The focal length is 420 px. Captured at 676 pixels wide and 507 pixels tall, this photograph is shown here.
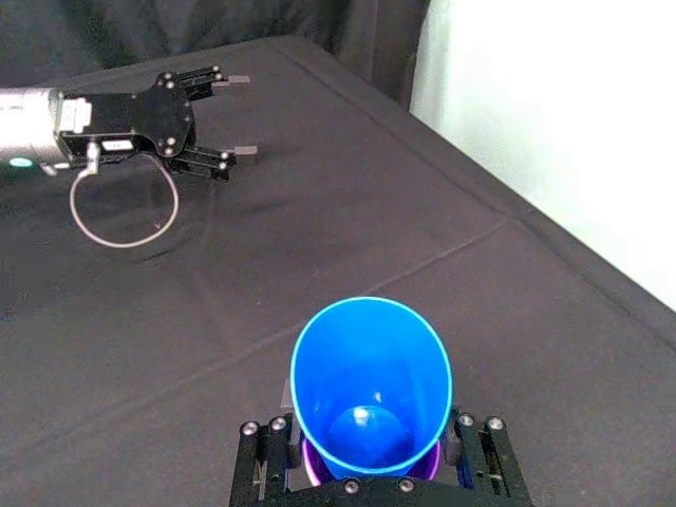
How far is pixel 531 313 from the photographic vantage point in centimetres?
35.4

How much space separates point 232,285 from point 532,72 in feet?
2.037

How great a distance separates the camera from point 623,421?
0.292 meters

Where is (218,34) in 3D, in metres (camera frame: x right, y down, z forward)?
(-0.211, -0.386, 0.705)

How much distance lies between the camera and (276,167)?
1.616 feet

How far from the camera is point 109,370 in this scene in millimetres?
317

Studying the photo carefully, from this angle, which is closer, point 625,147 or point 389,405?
point 389,405

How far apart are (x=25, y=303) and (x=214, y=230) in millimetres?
173

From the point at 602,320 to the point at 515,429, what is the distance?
0.134 meters

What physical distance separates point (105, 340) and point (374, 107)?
44.8cm

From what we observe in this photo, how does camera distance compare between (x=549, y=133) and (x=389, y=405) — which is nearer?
(x=389, y=405)

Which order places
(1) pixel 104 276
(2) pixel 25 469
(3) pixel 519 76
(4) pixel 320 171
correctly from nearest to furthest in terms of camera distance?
(2) pixel 25 469
(1) pixel 104 276
(4) pixel 320 171
(3) pixel 519 76

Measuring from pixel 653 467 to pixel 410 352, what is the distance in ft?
0.734

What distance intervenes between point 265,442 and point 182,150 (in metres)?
0.252

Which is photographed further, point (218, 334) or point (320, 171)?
point (320, 171)

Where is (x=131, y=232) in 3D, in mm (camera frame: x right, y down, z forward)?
(-212, -28, 418)

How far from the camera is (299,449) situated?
0.152 m

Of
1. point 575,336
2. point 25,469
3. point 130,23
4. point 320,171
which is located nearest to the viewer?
point 25,469

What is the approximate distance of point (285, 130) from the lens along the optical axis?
54.7 centimetres

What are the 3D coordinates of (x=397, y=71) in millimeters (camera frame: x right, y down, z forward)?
(104, -352, 772)

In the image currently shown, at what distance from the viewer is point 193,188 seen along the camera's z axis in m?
0.465

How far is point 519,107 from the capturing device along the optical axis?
2.428 ft

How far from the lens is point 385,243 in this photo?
1.343 feet
